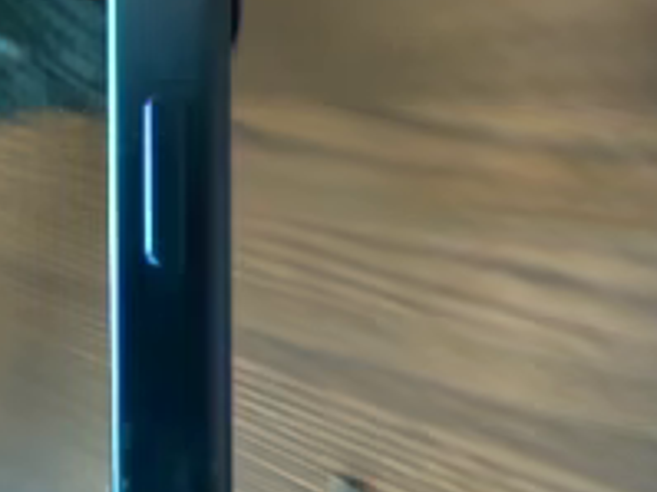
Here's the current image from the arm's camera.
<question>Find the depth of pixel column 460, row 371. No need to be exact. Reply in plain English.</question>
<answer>The depth is 277 mm.</answer>
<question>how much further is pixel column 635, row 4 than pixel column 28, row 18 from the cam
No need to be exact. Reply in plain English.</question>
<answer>by 49 mm</answer>
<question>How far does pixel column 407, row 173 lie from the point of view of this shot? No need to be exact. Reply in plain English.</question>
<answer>Estimated at 288 mm.</answer>
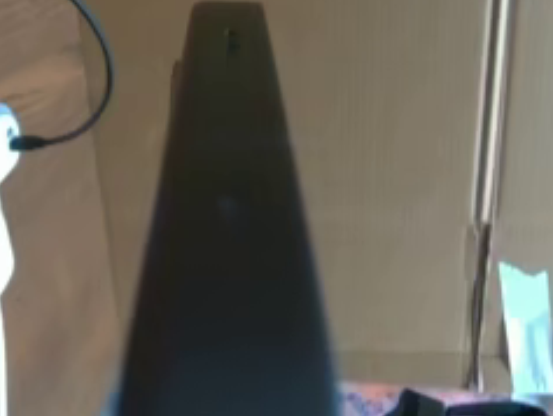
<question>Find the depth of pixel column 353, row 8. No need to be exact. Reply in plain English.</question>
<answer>The depth is 780 mm.</answer>
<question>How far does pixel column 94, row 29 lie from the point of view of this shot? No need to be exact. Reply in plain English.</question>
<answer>Estimated at 787 mm.</answer>
